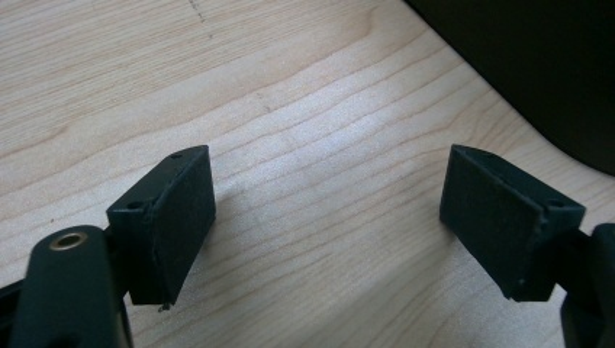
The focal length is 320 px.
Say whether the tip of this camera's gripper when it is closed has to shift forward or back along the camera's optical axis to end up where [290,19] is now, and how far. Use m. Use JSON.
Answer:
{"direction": "forward", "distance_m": 0.026}

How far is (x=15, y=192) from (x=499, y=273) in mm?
145

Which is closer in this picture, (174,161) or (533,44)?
(174,161)

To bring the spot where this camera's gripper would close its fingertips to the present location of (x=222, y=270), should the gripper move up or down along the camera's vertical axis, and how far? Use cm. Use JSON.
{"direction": "down", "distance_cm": 2.2}

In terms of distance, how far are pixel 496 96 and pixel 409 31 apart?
0.150 ft

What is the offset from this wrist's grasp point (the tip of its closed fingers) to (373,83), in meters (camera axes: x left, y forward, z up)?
(-0.016, 0.011, 0.042)

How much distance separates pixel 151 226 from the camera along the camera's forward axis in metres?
0.059

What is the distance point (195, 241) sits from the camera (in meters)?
0.077

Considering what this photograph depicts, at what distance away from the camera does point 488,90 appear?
123 millimetres

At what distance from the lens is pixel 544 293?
68 mm

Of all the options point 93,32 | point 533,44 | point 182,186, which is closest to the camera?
point 182,186

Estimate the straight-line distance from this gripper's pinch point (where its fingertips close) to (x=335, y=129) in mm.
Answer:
23

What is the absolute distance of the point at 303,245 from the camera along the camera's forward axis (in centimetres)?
9.7

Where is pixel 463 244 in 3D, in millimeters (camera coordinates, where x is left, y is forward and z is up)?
(-45, 90, -20)

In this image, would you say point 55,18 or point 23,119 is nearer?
point 23,119

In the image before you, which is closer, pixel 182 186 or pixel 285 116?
pixel 182 186

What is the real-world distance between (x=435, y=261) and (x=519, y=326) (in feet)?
0.091

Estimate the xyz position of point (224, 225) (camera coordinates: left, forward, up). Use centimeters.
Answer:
(2.6, 9.9, -1.6)

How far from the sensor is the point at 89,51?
12.9cm

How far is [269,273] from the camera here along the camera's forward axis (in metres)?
0.093

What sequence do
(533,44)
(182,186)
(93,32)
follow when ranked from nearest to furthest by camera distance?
1. (182,186)
2. (533,44)
3. (93,32)

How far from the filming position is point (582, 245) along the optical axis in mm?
62

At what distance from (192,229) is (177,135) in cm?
4.9

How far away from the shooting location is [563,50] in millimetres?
95

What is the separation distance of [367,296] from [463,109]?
0.079 m

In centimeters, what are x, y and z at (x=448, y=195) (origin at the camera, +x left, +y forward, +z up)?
(-4.1, 9.0, -0.6)

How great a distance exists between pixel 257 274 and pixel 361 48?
0.099 metres
